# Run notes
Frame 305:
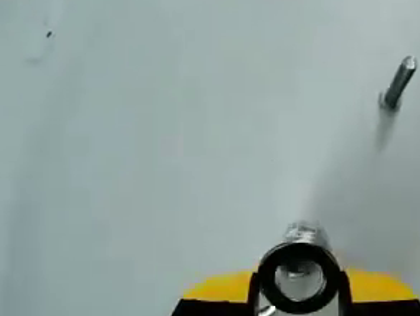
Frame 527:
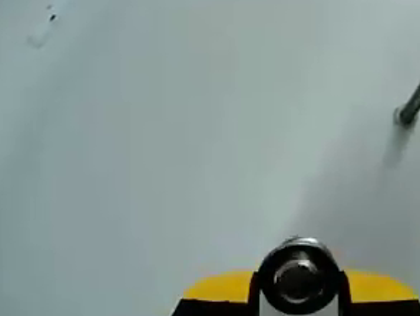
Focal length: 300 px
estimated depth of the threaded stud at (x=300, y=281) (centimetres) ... 11.6
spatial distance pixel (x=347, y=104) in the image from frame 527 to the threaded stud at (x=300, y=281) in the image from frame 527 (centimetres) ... 12.9
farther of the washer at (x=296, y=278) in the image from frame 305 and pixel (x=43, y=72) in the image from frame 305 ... pixel (x=43, y=72) in the image from frame 305
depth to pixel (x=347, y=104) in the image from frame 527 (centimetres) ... 19.0
